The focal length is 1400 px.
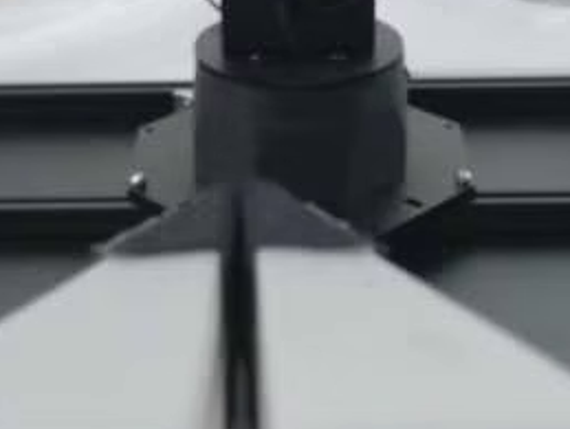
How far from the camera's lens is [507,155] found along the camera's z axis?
91.8cm

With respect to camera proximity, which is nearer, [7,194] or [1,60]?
[7,194]

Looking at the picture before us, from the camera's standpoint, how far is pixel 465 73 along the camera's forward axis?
3.395ft

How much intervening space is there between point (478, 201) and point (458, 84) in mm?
182

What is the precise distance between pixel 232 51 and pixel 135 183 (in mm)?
108

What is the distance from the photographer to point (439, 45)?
108.4 centimetres

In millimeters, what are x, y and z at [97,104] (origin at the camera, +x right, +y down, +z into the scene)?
(-131, -77, 982)

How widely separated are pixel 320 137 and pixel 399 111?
0.061 meters

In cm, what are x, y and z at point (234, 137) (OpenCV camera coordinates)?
(-2.8, -4.2, 77.0)

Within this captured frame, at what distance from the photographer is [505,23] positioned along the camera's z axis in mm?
1128

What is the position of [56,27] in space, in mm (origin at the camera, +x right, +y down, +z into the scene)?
(-178, -146, 1086)

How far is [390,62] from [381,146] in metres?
0.048

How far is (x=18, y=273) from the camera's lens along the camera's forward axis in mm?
778

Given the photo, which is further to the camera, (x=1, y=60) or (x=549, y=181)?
(x=1, y=60)

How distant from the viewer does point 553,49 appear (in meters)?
1.075

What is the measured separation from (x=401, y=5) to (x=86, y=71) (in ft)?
0.920

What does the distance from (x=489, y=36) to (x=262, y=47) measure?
14.83 inches

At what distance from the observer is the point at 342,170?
2.532ft

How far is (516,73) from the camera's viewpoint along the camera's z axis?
1.034m

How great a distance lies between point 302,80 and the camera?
2.456ft
